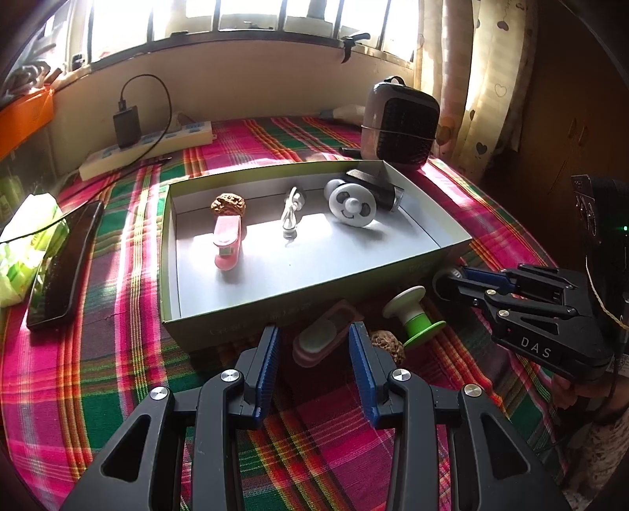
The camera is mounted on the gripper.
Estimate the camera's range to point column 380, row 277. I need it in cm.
15.2
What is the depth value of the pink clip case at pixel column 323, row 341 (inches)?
5.0
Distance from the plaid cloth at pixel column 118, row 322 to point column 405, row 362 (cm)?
20.0
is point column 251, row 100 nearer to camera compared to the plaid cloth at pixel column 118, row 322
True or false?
False
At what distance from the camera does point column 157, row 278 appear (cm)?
15.8
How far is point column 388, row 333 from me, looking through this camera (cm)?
13.1
